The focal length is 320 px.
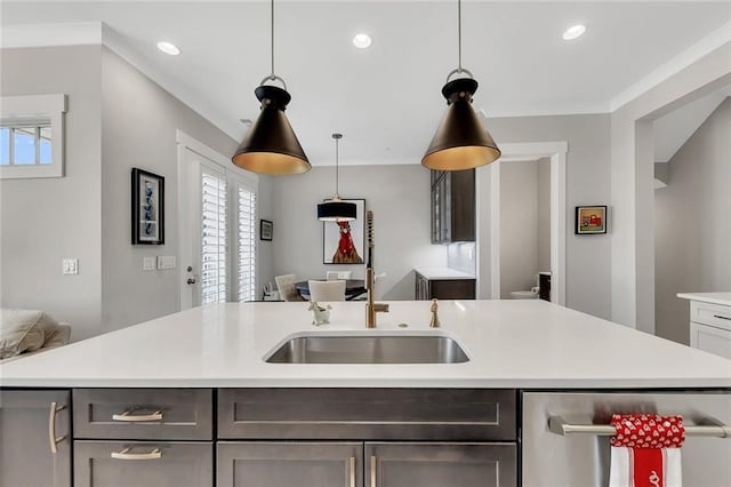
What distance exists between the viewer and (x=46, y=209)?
7.39 ft

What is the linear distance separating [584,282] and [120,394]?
3.91 meters

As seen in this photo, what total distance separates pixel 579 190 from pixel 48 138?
4.67 meters

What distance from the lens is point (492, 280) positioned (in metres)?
3.52

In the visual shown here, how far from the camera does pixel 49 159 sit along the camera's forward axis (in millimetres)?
2273

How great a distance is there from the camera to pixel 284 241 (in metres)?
5.80

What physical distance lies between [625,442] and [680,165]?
14.6 feet

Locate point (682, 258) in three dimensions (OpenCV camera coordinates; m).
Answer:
(3.65, 0.18, 3.74)

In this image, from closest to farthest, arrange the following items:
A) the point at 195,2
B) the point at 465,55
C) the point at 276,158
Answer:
the point at 276,158
the point at 195,2
the point at 465,55

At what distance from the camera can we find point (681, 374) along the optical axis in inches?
35.1

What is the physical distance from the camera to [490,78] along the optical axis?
2.88 metres

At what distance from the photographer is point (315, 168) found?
5.75m

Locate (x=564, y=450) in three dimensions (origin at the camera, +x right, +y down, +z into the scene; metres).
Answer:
(0.54, 0.56, 0.88)

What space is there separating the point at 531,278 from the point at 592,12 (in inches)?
167

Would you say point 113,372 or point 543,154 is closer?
point 113,372

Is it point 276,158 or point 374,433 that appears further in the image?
point 276,158

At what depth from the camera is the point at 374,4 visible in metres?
2.01

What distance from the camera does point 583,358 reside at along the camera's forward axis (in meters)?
1.02

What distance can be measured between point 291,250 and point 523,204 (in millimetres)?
4116

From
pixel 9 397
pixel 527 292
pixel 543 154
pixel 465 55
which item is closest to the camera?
pixel 9 397

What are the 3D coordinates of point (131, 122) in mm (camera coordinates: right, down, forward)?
(-1812, -935, 2516)

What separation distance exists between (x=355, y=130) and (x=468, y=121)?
3.11 m

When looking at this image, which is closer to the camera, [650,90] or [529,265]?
[650,90]
